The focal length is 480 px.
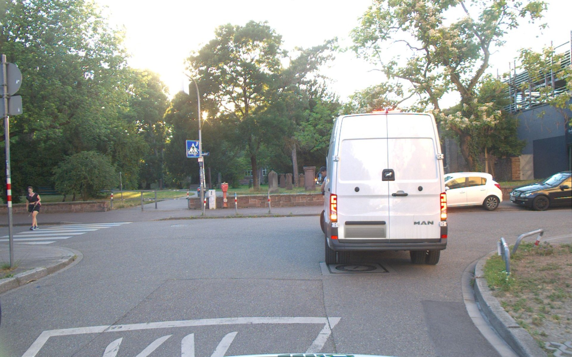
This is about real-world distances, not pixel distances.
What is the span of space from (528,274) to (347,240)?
8.85 feet

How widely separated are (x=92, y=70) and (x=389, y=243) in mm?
25510

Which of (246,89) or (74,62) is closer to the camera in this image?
(74,62)

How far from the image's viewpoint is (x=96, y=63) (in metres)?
26.8

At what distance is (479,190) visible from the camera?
1993 centimetres

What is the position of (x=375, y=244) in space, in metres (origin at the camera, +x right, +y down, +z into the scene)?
(1.35, 1.05, 7.67)

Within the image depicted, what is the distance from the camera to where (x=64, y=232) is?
17440 millimetres

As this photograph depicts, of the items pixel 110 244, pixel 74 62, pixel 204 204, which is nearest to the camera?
pixel 110 244

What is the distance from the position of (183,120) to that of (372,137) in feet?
110

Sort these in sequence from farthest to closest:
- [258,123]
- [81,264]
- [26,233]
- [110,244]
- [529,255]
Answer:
[258,123], [26,233], [110,244], [81,264], [529,255]

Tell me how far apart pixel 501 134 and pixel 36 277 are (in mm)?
29941

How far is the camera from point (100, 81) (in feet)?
93.5

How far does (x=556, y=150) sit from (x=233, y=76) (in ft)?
80.9

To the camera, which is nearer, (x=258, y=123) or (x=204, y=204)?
(x=204, y=204)

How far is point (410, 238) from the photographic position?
25.1 feet

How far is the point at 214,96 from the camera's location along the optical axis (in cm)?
3998

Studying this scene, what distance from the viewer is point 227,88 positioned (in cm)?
4035

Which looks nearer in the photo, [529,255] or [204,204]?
[529,255]

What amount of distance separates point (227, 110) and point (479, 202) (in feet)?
84.9

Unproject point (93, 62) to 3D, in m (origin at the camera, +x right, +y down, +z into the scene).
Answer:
(-10.88, -5.92, 26.51)

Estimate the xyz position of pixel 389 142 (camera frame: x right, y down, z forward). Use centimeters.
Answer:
(160, -51, 774)

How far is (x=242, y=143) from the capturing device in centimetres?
3999

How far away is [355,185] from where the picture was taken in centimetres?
778
